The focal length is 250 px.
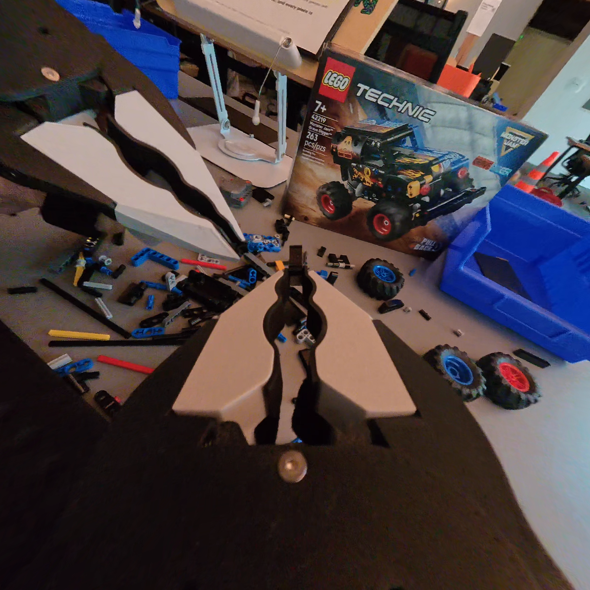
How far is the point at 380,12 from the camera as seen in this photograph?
0.997 ft

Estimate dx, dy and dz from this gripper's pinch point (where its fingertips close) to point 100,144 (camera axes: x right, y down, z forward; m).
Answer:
(-0.093, -0.057, -0.034)

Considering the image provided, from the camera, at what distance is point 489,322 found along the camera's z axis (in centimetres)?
34.0

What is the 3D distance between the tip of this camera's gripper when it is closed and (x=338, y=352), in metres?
0.08

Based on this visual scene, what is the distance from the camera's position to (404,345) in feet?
0.28

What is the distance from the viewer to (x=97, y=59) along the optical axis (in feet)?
0.41

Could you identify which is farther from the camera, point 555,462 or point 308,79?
point 308,79

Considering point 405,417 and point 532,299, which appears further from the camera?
point 532,299

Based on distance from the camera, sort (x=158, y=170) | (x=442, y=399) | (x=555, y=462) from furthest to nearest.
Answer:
(x=555, y=462) → (x=158, y=170) → (x=442, y=399)

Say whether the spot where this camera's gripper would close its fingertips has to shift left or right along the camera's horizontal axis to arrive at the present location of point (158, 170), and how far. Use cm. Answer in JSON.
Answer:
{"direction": "left", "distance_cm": 8.0}

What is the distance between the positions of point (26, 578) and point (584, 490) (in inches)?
14.58

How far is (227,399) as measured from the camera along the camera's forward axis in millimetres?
66

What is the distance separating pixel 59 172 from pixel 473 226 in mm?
426

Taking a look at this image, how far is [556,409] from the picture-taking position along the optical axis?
270 millimetres

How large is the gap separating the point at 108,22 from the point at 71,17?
71.3 cm

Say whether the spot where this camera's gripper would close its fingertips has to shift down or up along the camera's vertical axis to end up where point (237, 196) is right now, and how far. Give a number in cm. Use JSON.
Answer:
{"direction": "up", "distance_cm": 12.4}

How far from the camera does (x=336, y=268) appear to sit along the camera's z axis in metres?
0.33

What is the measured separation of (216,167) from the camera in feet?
1.39

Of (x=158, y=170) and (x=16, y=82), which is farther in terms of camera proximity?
(x=158, y=170)

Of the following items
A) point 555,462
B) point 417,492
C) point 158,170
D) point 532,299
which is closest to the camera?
point 417,492

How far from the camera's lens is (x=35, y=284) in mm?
211

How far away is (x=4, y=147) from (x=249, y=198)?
0.943 feet

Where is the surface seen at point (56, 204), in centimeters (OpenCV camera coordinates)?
(-12.2, -4.6, 12.6)

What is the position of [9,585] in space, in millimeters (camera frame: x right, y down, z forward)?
(-120, 122, 104)

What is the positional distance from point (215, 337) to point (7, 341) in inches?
7.20

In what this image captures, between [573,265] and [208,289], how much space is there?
23.51 inches

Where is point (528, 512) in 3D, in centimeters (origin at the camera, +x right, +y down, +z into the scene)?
(18.3, 17.1, 19.4)
